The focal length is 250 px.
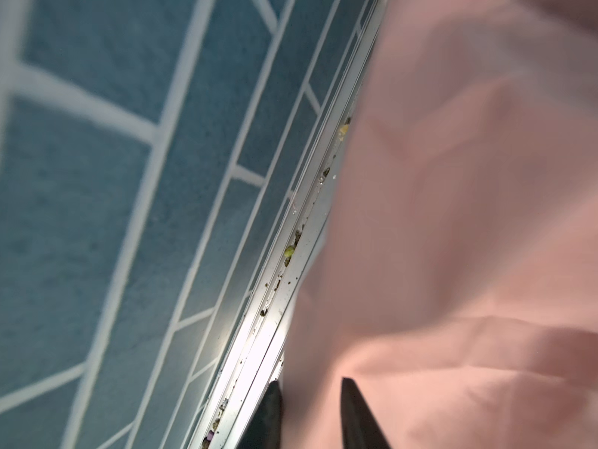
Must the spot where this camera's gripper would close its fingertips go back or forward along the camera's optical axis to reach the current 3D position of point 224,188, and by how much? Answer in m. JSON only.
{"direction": "forward", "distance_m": 0.052}

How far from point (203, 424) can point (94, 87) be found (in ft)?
0.951

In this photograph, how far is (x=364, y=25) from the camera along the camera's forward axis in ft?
0.701

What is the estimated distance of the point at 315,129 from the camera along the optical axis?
0.704 feet

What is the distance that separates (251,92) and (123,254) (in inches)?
3.52

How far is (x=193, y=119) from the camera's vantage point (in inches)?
4.20

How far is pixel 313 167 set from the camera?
229 millimetres

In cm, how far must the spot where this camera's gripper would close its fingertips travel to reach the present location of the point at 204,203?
9.5

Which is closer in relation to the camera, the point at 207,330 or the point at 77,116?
the point at 77,116

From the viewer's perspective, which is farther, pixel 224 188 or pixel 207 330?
pixel 207 330

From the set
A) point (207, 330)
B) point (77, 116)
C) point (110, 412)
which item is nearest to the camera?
point (77, 116)

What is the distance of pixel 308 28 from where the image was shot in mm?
151

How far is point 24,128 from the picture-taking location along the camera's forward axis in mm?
67

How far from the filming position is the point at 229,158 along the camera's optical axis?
136mm

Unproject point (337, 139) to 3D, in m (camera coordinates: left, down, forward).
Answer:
(-0.035, -0.069, 0.227)

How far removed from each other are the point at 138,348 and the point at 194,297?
0.123ft

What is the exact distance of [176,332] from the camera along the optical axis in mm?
158

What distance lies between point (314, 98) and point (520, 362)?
20.2 centimetres

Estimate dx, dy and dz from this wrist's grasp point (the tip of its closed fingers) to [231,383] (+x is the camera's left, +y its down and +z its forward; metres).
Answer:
(0.070, 0.091, 0.154)

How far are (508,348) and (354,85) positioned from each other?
20.9 cm

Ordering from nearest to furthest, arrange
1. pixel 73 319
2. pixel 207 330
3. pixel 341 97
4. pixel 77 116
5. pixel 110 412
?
pixel 77 116 < pixel 73 319 < pixel 110 412 < pixel 207 330 < pixel 341 97

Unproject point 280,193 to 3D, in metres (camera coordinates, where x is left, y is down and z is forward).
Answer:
(0.015, -0.022, 0.205)

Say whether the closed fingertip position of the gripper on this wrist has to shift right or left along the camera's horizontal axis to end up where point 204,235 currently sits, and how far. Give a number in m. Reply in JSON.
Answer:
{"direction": "left", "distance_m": 0.056}

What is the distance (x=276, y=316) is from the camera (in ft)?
0.768

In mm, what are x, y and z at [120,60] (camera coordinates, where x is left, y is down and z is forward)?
(51, -43, 78)

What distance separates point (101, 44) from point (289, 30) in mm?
92

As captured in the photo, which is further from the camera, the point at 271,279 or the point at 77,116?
the point at 271,279
